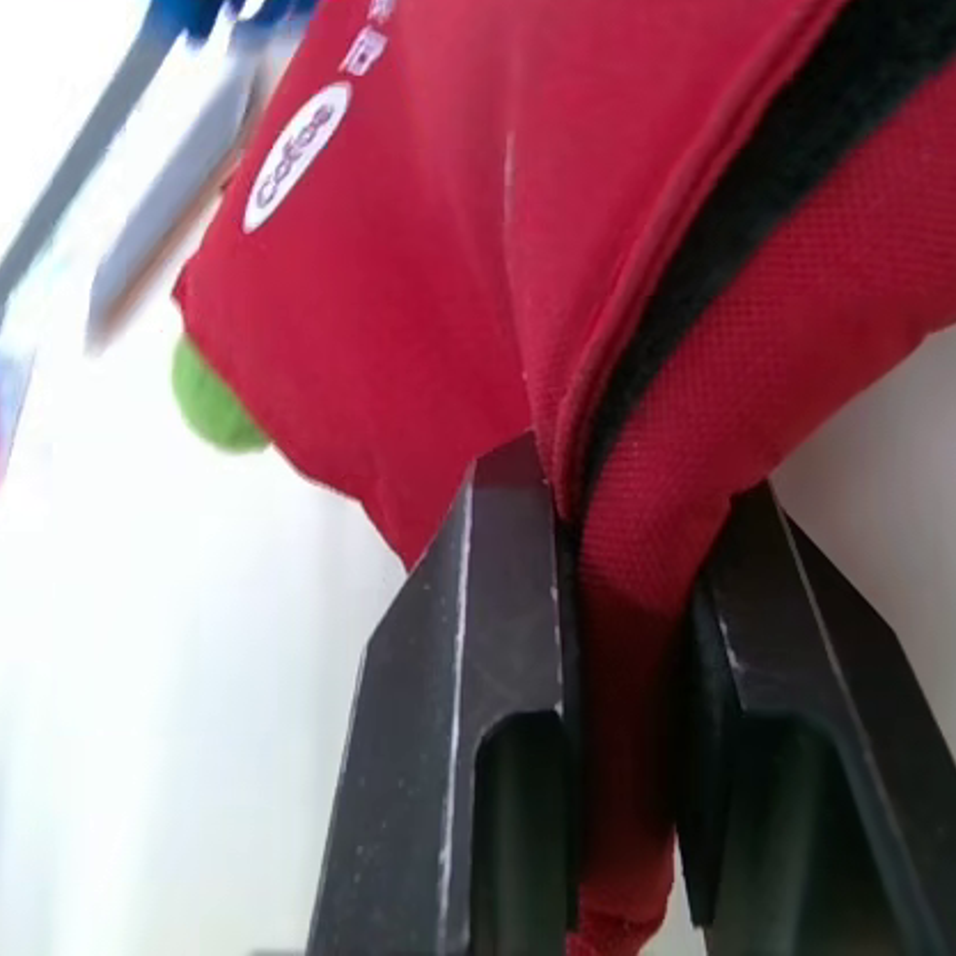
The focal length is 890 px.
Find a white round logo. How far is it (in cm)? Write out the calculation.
Position in the image: (306, 131)
Endpoints: (244, 219), (344, 82)
Size in pixels = sqrt((344 - 244)^2 + (219 - 82)^2) = 170 px
Physical size ≈ 3.4 cm
Depth = focal length * physical size / size in pixels = 890 * 3.4 / 170 = 17.8 cm
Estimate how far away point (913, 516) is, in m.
0.11
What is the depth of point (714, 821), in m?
0.06
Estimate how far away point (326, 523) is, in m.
0.21
